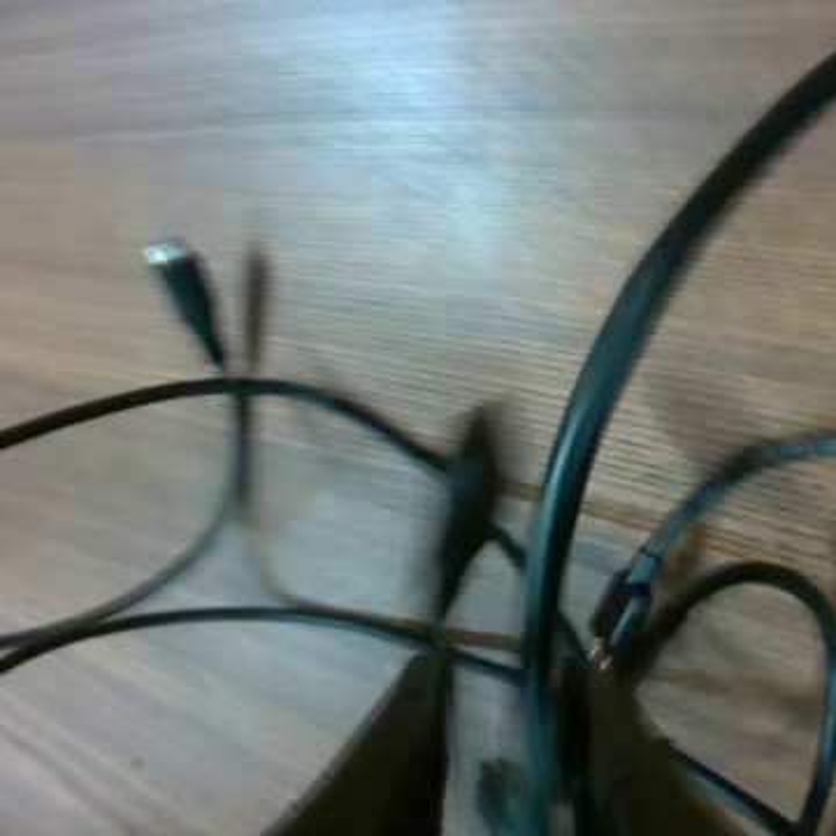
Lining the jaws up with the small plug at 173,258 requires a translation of 0.125 meters left and 0.010 meters up.
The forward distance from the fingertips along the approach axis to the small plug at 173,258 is 0.200 meters.
